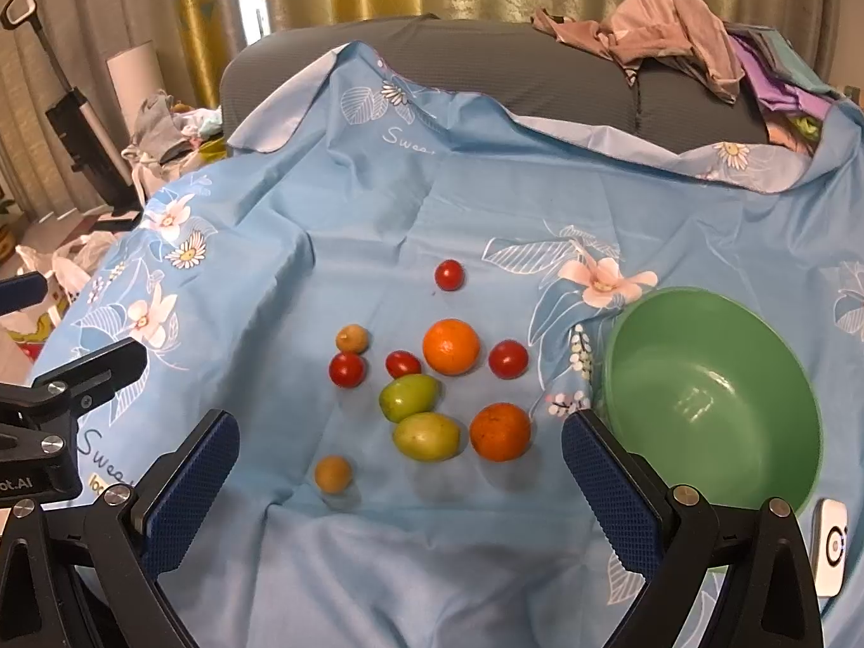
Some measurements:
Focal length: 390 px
- Which side of the green bowl at 708,395 would you tap to send it toward the middle of the picture, left or right?
- right
- Of the right or left border of the picture, which does the green bowl at 708,395 sit away from?
- left
